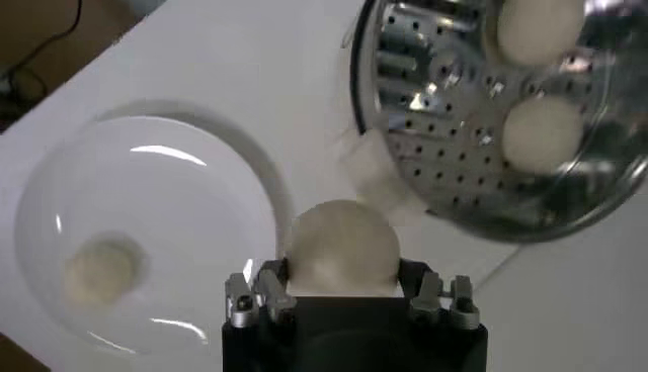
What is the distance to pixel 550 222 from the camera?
311mm

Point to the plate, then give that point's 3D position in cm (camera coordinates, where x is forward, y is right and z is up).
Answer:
(193, 216), at (45.1, -18.3, -4.0)

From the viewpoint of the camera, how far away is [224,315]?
48.2 centimetres

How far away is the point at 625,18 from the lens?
0.33 metres

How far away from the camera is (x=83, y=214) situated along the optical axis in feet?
1.41

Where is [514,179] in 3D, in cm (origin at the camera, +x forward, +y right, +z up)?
(36.0, 20.4, 0.9)

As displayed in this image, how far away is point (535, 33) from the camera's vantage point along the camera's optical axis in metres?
0.30

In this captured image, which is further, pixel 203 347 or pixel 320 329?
pixel 203 347

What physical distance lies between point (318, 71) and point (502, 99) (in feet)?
0.76

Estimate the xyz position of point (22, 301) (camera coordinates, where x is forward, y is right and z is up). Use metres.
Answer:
(0.433, -0.401, -0.150)

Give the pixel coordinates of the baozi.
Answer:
(343, 249)

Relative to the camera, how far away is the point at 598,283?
422mm

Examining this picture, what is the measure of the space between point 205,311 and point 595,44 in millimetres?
582

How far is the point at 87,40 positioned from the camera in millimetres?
1003

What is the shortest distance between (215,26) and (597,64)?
0.44 metres

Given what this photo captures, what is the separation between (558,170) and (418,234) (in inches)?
8.35

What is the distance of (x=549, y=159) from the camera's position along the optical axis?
1.062 feet

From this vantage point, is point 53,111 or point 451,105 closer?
point 451,105

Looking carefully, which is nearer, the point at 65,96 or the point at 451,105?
the point at 451,105

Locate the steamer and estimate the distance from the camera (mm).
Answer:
[456, 131], 344 mm
